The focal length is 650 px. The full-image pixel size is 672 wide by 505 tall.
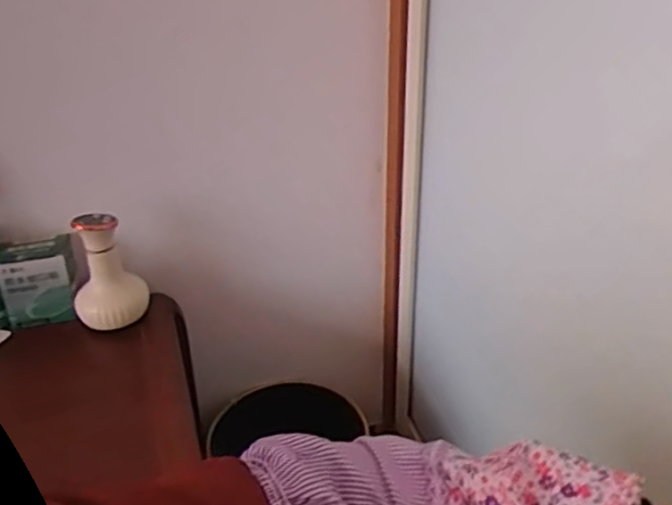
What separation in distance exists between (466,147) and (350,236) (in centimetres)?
22.9

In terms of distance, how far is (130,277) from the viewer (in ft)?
2.613

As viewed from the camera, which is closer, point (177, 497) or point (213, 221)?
point (177, 497)

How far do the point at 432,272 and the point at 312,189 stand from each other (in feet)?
0.812

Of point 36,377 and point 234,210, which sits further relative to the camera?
point 234,210

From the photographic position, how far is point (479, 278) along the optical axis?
1016mm

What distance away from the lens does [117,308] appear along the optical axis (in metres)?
0.766

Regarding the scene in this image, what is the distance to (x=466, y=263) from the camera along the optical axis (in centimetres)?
100.4

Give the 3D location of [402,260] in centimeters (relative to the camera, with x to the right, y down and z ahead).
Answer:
(10.6, 1.3, 101.8)

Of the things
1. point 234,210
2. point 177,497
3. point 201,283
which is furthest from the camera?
point 201,283

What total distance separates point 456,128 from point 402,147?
0.264 ft

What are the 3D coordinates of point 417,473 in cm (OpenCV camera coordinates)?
(4.4, 11.8, 35.1)

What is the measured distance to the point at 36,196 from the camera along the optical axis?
790 millimetres

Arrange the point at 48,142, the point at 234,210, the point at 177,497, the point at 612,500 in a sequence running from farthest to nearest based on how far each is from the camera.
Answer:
the point at 234,210, the point at 48,142, the point at 612,500, the point at 177,497

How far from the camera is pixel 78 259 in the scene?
783 millimetres

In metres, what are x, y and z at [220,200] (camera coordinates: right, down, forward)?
(-0.150, -0.069, 0.853)

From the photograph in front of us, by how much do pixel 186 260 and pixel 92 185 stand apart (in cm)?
19.8

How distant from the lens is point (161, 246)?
90.6 centimetres

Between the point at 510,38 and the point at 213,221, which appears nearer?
the point at 510,38

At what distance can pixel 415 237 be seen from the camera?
989mm

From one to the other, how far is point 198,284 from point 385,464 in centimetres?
66.7

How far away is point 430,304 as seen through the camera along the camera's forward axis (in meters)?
1.047

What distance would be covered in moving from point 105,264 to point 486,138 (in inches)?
20.39
